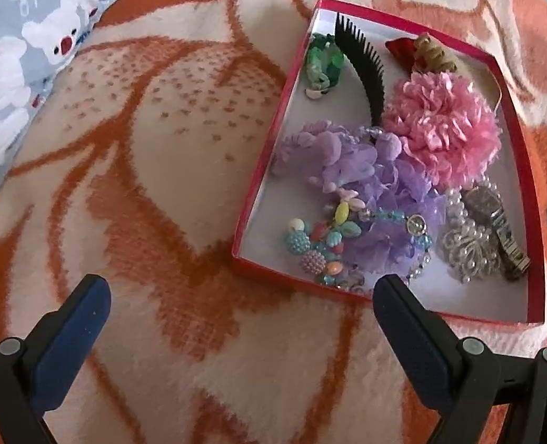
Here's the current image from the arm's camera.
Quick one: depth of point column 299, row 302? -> roughly 17.7 cm
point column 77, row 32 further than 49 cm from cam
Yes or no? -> no
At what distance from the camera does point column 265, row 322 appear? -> roughly 16.8 cm
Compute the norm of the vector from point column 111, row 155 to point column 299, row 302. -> roughly 16.6 cm
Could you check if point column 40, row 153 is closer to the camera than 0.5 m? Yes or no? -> yes
